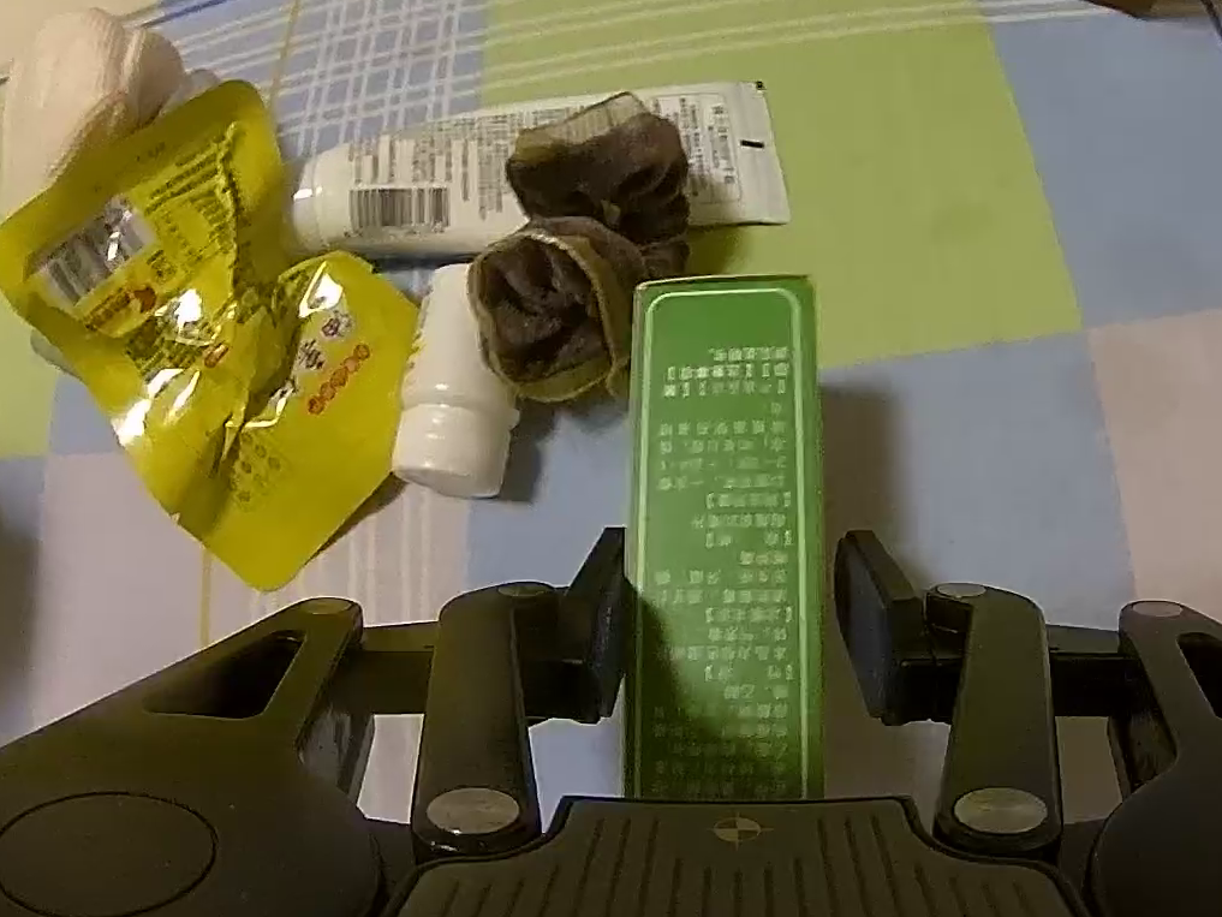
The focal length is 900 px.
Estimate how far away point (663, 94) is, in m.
0.234
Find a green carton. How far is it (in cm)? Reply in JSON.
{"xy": [727, 511], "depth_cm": 12.4}
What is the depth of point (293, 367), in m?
0.191
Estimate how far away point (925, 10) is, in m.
0.246
